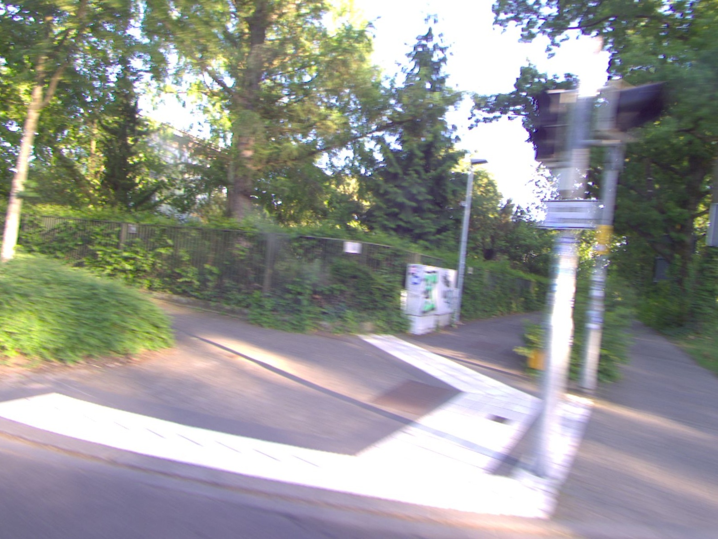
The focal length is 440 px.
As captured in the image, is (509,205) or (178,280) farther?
(509,205)

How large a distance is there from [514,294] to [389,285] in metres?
13.5

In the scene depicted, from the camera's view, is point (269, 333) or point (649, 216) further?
point (649, 216)

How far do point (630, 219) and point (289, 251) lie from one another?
16.3 meters

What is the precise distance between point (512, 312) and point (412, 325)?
12625mm

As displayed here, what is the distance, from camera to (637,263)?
33.8 metres

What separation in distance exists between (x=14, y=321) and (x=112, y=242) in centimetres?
745

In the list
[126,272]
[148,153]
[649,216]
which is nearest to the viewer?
[126,272]

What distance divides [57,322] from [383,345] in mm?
5045

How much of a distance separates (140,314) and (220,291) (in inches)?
146

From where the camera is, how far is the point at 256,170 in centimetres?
1214

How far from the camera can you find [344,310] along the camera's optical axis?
8.87 metres

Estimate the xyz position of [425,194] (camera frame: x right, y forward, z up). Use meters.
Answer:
(2.59, 17.19, 2.79)

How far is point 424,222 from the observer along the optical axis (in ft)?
49.9

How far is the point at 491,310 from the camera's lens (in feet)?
55.9

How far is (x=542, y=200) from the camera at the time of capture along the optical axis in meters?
3.65

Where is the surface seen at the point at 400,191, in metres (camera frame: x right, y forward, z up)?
(1.62, 16.99, 2.86)

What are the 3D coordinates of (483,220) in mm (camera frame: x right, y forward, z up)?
(11222, 39719, 4216)

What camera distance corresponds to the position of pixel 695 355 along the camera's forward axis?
1272 centimetres

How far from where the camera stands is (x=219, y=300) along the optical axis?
9754 millimetres

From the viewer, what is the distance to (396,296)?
30.7ft

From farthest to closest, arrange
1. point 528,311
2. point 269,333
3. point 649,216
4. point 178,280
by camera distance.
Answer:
point 528,311 → point 649,216 → point 178,280 → point 269,333

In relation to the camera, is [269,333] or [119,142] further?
[119,142]
